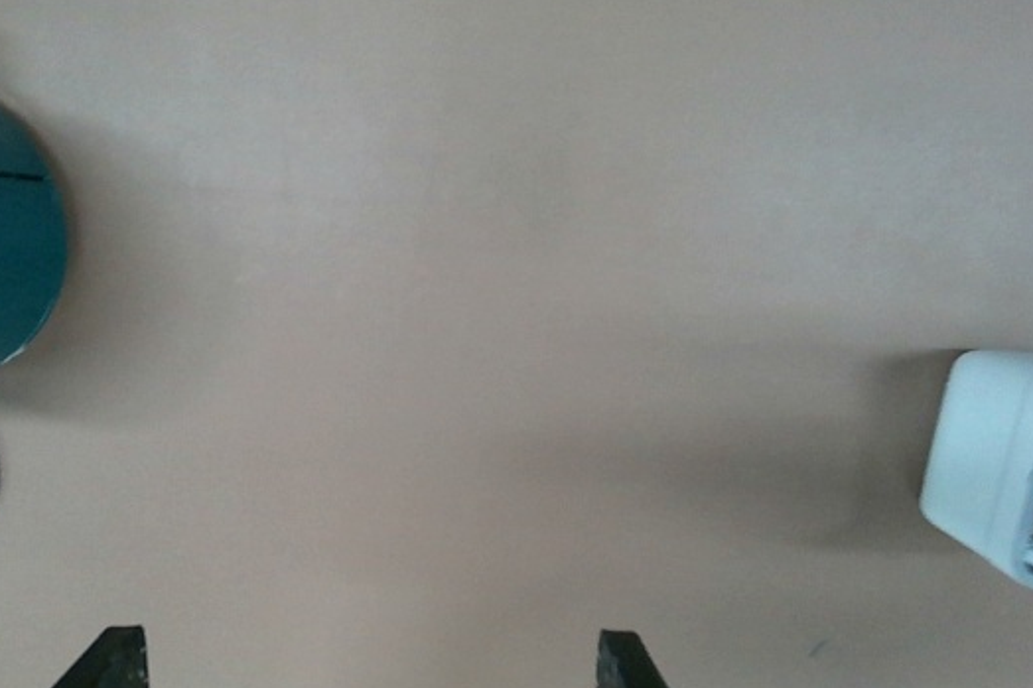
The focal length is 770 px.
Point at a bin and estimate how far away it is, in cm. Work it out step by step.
Pixel: (988, 485)
Endpoints: (981, 351), (981, 556)
Size in the image = 556 - 351 = 205 px
Real size ≈ 14.7 cm
Depth = focal length · real size / size in the image = 770 · 14.7 / 205 = 55.2 cm
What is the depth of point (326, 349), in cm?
61.0
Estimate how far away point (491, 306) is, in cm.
59.6
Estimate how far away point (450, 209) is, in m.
0.583
